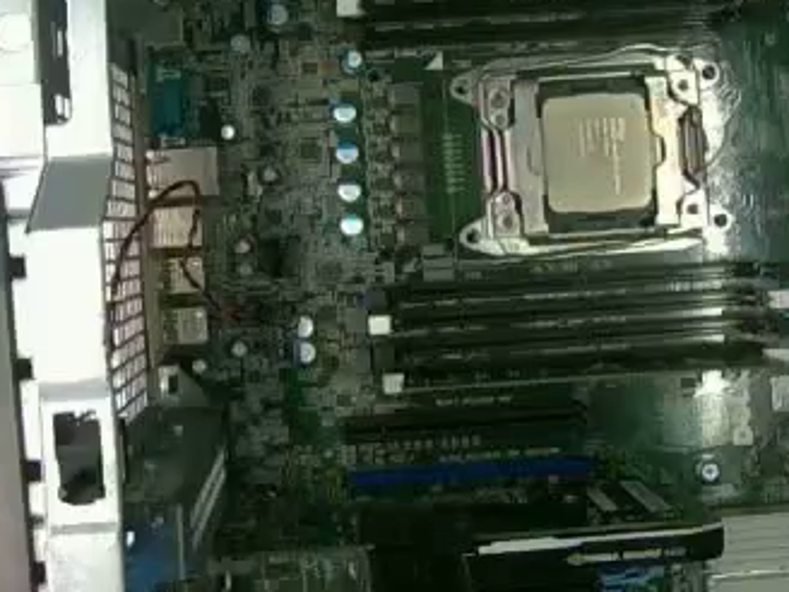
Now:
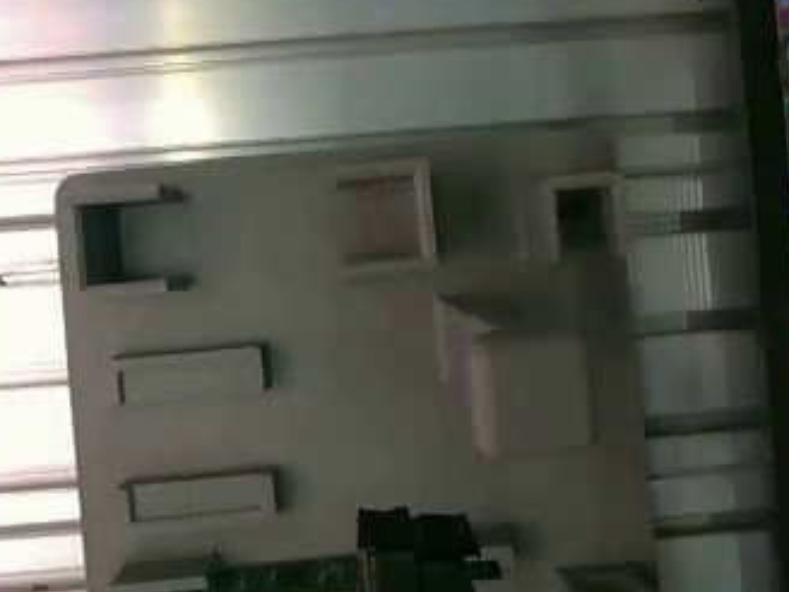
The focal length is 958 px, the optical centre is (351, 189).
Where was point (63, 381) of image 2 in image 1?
out of view
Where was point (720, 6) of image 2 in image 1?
hidden
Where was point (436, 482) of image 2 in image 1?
out of view
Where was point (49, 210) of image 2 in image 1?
out of view
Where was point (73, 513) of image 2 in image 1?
out of view
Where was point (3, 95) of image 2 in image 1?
out of view
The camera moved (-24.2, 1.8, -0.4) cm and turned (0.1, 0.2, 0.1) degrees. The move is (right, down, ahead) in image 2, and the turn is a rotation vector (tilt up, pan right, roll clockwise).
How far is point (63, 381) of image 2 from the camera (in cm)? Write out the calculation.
Same point in image 1: out of view, so can't triangulate
Depth by eye ~ 37.0 cm
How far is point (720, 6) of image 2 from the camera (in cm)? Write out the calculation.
Same point in image 1: hidden, so can't triangulate
Depth by eye ~ 37.9 cm
